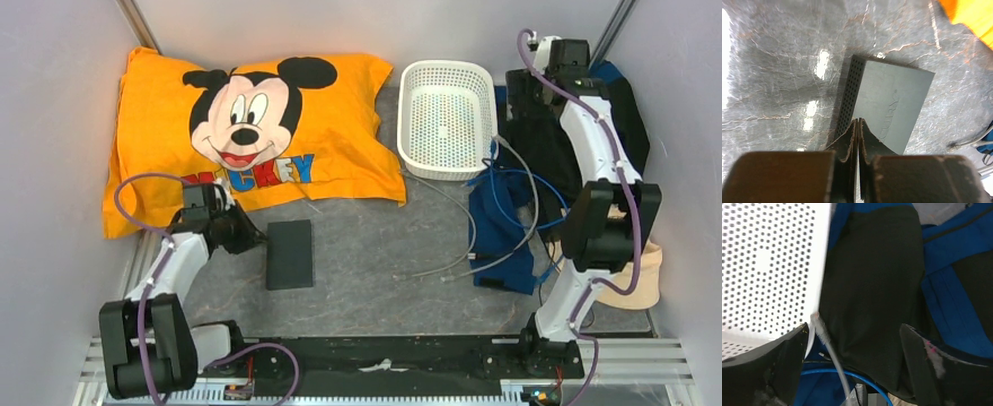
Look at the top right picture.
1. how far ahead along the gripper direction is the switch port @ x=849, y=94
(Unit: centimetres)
2.9
